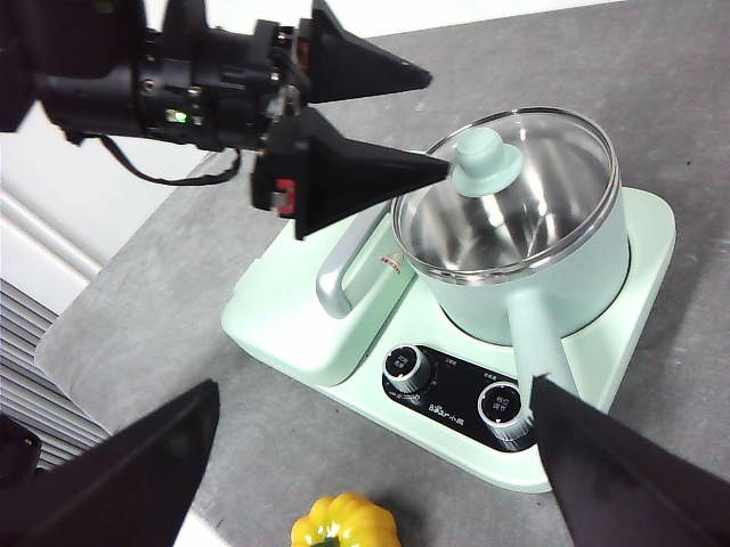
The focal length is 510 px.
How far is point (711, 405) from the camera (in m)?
0.35
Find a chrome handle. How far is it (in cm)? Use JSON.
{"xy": [333, 270], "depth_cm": 41.8}
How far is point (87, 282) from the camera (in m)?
1.46
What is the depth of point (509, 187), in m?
0.35
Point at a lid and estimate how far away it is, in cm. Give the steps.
Location: (559, 162)
Edges: (402, 247), (610, 143)
Apparent size = sqrt((610 - 402)^2 + (247 - 143)^2) = 233 px
Actual size ≈ 15.3 cm
Distance from the camera = focal length * actual size / apparent size = 510 * 15.3 / 233 = 33.5 cm
